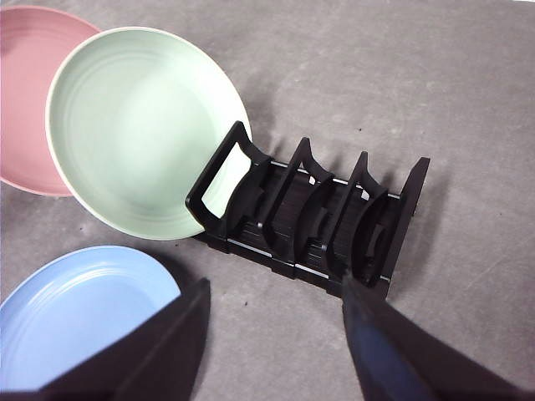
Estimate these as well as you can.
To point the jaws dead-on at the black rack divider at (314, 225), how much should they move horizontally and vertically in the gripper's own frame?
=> Right 39 millimetres / down 87 millimetres.
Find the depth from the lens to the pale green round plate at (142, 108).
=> 369 millimetres.
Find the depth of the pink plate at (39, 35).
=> 411 millimetres.
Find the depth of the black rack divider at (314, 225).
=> 371 millimetres.
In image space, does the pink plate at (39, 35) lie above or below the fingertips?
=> Above.
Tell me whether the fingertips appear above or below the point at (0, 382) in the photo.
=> Above.
